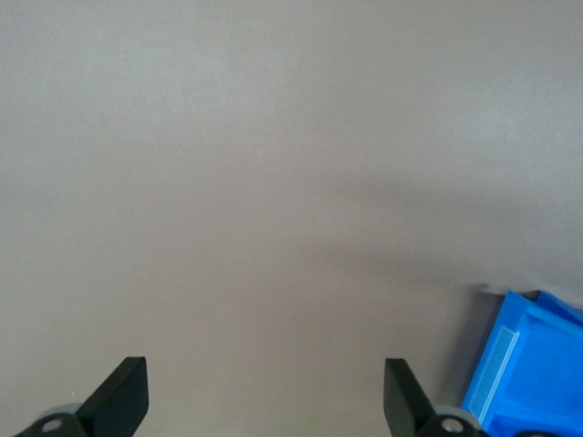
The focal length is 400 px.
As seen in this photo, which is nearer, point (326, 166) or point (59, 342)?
point (326, 166)

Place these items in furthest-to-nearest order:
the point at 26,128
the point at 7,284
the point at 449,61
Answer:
the point at 7,284 > the point at 26,128 > the point at 449,61

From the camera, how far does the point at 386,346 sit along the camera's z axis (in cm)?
62.4

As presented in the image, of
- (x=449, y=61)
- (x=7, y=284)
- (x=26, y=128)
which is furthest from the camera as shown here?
(x=7, y=284)

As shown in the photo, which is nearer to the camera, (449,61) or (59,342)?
(449,61)

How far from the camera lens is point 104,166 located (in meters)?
0.580

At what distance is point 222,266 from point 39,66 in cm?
37.5

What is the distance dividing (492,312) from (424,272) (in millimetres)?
127

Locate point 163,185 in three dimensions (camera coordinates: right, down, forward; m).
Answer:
(-0.184, -0.047, 0.583)

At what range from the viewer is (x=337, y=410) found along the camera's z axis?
2.132 feet

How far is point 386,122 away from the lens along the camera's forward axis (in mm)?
555

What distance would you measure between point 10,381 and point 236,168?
528 millimetres

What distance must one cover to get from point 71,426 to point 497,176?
0.587 metres

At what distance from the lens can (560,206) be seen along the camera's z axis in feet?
1.869

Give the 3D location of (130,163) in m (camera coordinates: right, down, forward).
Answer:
(-0.230, -0.078, 0.578)

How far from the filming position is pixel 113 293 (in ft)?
2.036

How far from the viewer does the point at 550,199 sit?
0.568 meters

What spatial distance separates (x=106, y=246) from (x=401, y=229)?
0.439 metres

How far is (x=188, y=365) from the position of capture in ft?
2.104

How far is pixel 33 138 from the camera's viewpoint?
1.888ft

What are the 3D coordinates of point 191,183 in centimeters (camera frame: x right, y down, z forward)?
(-14.4, -5.0, 58.1)

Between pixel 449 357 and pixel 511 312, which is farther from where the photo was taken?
pixel 449 357

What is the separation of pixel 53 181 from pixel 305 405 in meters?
0.521
